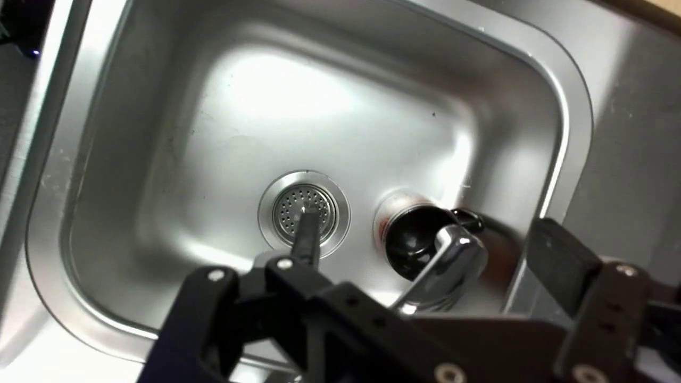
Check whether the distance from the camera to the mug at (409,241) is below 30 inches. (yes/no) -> Yes
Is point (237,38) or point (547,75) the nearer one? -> point (547,75)
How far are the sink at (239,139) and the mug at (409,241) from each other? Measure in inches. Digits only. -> 9.8
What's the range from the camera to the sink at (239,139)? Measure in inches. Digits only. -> 19.6
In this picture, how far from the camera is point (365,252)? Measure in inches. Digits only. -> 21.3
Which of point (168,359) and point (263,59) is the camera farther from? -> point (263,59)
